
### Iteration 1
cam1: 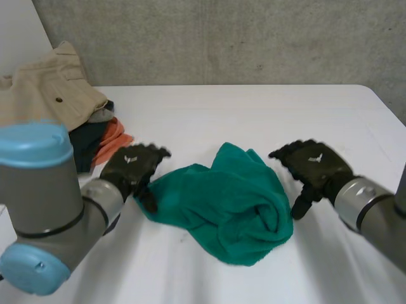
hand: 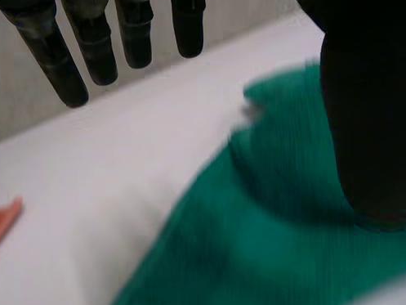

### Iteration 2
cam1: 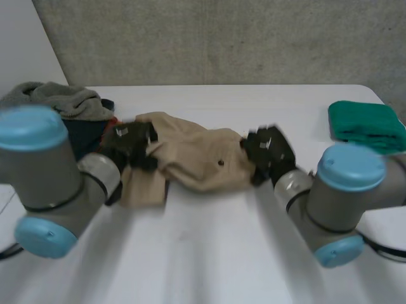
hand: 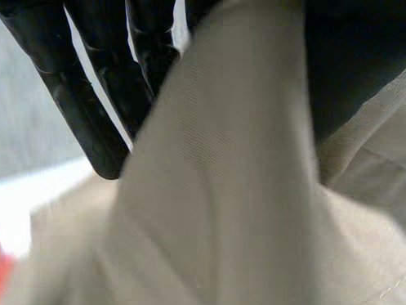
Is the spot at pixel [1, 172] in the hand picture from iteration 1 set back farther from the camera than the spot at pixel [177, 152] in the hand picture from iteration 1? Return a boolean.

true

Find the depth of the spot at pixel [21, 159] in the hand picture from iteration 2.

593 millimeters

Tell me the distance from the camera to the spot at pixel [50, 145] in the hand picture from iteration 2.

610 millimeters

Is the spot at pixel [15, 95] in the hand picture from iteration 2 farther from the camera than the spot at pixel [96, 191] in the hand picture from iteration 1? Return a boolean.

true

